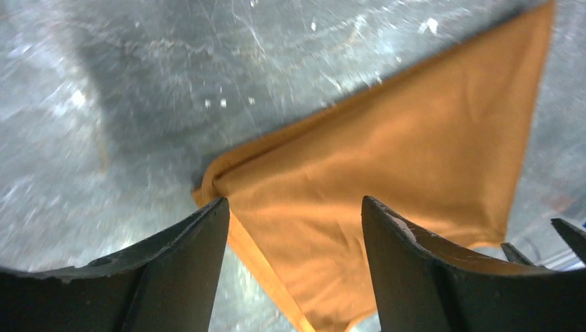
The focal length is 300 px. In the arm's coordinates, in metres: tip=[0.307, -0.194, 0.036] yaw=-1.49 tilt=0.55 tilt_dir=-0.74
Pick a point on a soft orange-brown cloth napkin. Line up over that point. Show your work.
Soft orange-brown cloth napkin: pixel (416, 145)
Spot straight below the gripper: (276, 181)
Gap right in the image ≈ 0.106 m
Gap up in the image ≈ -0.001 m
Image right, in the arm's axes = (cos(yaw), sin(yaw)) = (cos(-1.49), sin(-1.49)) = (0.081, -0.997)
Image up, in the arm's axes = (-sin(yaw), cos(yaw)) = (0.997, 0.081)
Move = gap right · image right + gap up · image up = 0.106 · (0.081, -0.997) + (-0.001) · (0.997, 0.081) = (0.008, -0.106) m
Goal = tip + move = (0.307, -0.194) + (0.008, -0.106) = (0.315, -0.300) m
Distance to move = √(0.008² + (-0.106)²) = 0.106 m
Lined up before the move (within 0.02 m)? 0.106 ≥ 0.02, so no
